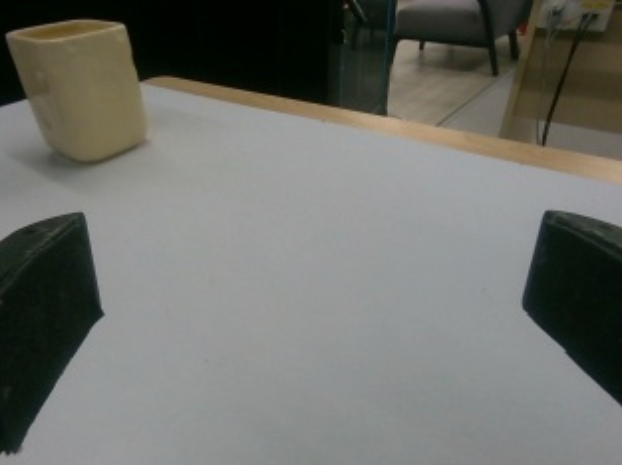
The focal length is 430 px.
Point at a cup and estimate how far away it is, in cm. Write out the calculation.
Location: (70, 54)
Edges: (29, 101), (136, 76)
Span in pixels = sqrt((136 - 29)^2 + (101 - 76)^2) = 110 px
Physical span: about 9.8 cm
Distance from the camera = focal length * physical span / span in pixels = 430 * 9.8 / 110 = 38.3 cm
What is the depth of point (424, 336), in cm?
21.9
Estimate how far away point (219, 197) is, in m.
0.348
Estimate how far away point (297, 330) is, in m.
0.228
